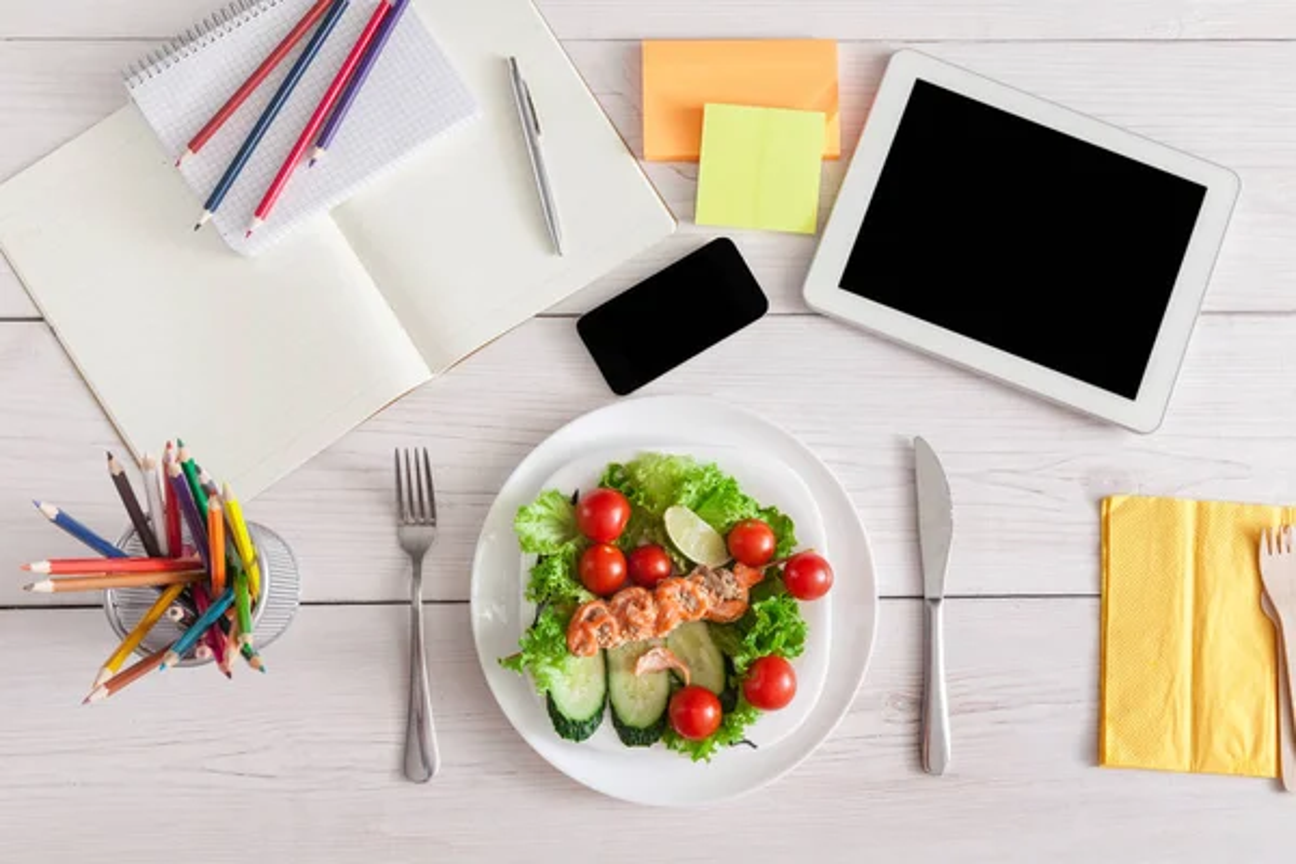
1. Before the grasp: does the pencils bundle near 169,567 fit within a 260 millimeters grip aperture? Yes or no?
Yes.
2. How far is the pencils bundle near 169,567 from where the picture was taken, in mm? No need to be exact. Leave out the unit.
998
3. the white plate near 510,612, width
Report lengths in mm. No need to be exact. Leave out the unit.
256
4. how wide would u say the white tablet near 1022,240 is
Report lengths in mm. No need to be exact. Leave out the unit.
174
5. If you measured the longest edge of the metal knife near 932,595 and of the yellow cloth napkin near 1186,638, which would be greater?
metal knife
